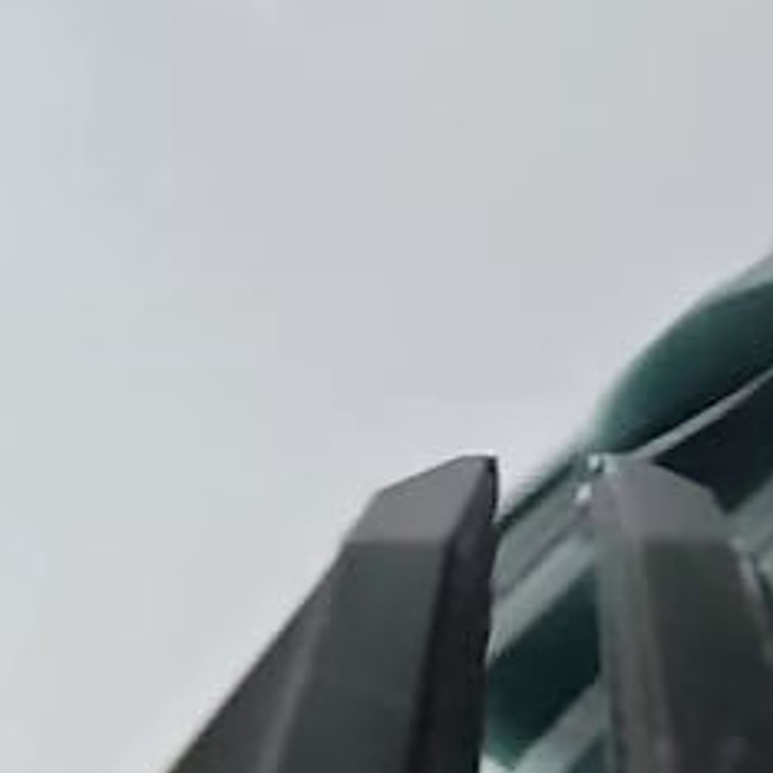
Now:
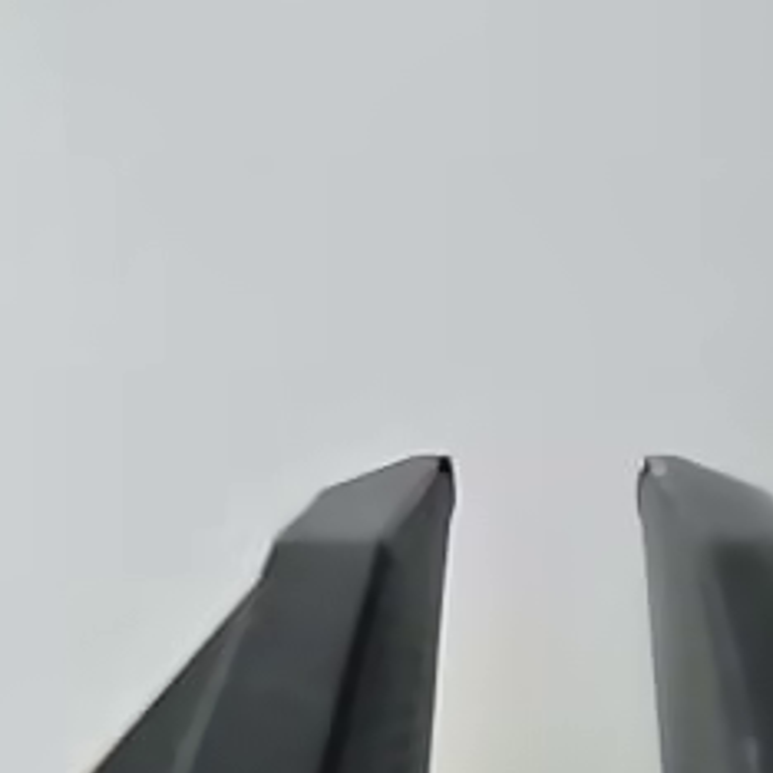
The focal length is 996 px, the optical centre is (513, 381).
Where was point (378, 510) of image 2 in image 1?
on the gripper
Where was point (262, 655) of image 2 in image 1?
on the gripper
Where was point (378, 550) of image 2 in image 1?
on the gripper
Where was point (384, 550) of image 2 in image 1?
on the gripper
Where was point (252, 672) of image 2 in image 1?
on the gripper
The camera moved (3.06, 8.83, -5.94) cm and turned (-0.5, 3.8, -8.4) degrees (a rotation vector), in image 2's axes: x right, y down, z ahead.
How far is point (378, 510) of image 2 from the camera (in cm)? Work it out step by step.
In image 1: it moves with the camera, so can't triangulate
Estimated depth: about 7.8 cm
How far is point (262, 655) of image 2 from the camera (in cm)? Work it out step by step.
In image 1: it moves with the camera, so can't triangulate
Estimated depth: about 6.6 cm
